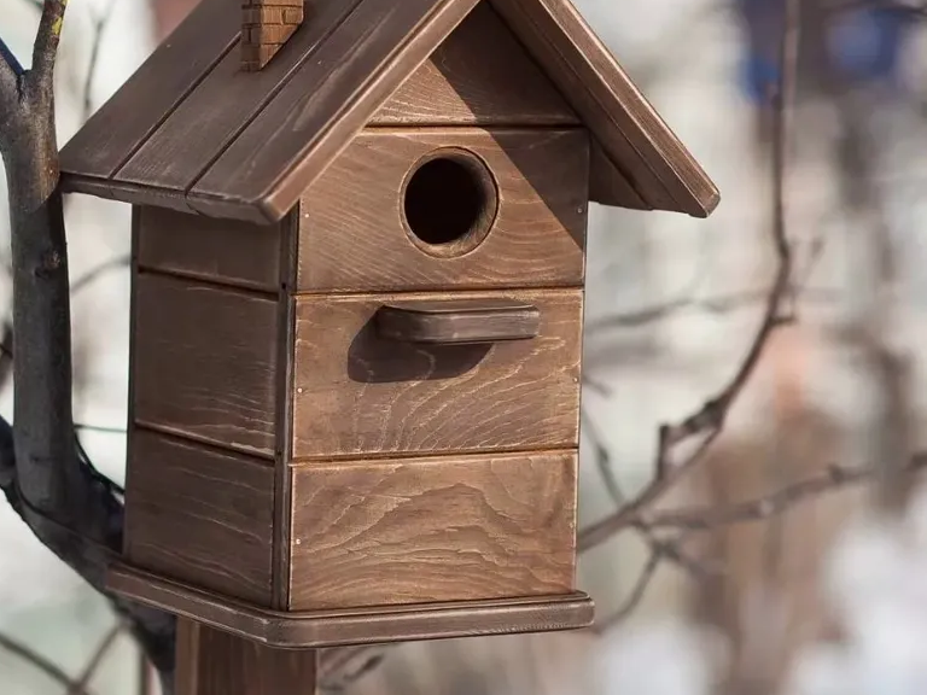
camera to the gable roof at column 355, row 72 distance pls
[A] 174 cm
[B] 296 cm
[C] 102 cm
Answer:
C
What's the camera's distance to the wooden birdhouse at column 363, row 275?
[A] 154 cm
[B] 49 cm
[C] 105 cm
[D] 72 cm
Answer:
C
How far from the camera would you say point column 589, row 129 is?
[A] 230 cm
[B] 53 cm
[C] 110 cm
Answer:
C
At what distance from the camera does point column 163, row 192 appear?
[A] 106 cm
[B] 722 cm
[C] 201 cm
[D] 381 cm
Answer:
A
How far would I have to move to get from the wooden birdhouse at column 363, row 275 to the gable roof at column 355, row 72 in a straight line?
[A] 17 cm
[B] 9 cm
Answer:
B
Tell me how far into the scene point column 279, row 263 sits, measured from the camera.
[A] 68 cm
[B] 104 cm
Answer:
B
